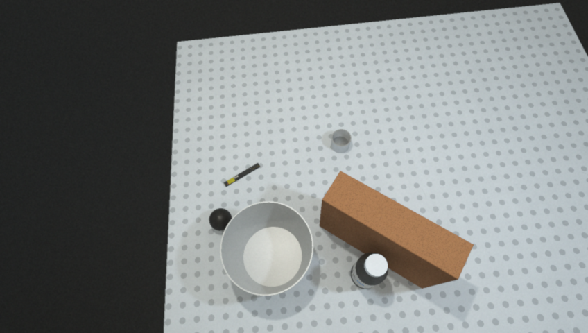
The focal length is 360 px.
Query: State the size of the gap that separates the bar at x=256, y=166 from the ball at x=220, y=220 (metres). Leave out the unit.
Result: 0.050
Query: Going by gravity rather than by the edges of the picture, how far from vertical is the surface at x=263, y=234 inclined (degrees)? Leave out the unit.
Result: 90
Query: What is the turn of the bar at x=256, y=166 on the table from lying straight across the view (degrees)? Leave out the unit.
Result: 32
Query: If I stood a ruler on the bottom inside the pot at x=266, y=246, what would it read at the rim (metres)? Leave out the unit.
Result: 0.091
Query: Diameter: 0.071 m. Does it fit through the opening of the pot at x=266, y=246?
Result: Yep.
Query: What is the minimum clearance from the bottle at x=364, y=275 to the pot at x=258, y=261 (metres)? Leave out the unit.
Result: 0.066
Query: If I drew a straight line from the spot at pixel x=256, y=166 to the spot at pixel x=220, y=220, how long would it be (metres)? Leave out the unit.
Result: 0.131
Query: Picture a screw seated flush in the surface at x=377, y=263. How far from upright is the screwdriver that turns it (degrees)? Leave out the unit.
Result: 0
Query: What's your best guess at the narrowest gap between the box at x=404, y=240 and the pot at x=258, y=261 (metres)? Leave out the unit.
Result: 0.028
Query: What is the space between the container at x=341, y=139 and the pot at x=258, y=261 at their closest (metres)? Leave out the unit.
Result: 0.167
